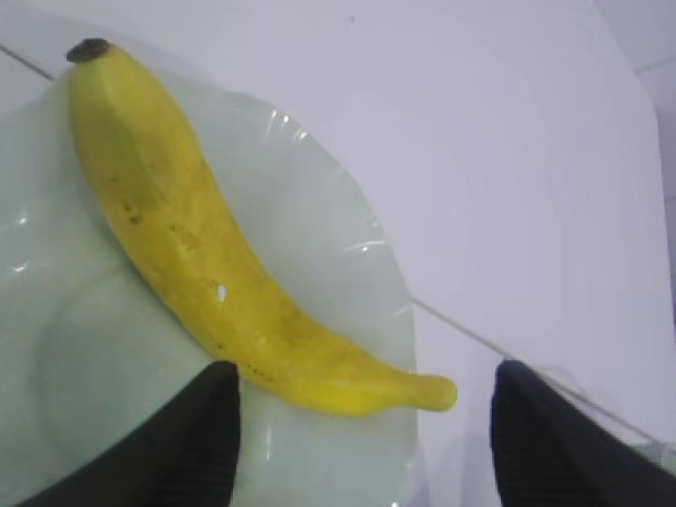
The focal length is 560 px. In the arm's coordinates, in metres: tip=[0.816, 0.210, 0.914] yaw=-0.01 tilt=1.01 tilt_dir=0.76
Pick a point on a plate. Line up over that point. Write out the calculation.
Plate: pixel (90, 352)
Spot straight below the gripper: (82, 401)
Error right in the picture ≈ 0.000 m
Error up in the picture ≈ 0.018 m
Picture right, in the arm's axes = (cos(yaw), sin(yaw)) = (cos(-0.01), sin(-0.01)) = (1.000, -0.010)
Picture up, in the arm's axes = (-sin(yaw), cos(yaw)) = (0.010, 1.000)
Move = error right × picture right + error up × picture up = 0.000 × (1.000, -0.010) + 0.018 × (0.010, 1.000) = (0.000, 0.018) m
Target = tip + move = (0.816, 0.210) + (0.000, 0.018) = (0.816, 0.228) m
Length of the move = √(0.000² + 0.018²) = 0.018 m
Lined up to begin with (within 0.02 m)? 0.018 < 0.02, so yes
